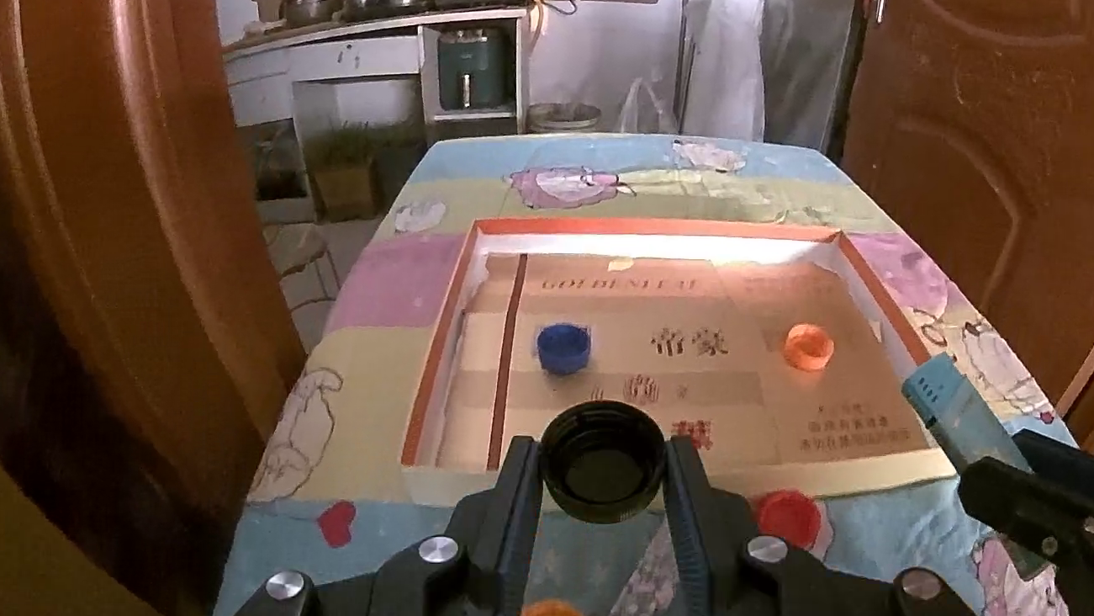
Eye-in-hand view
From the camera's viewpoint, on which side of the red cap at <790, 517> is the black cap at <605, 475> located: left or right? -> left
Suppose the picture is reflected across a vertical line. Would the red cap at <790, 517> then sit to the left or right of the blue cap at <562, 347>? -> left
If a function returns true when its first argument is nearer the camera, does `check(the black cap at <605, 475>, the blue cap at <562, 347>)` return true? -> yes
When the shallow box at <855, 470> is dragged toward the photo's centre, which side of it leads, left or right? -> left
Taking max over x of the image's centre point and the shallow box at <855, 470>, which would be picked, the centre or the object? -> the object
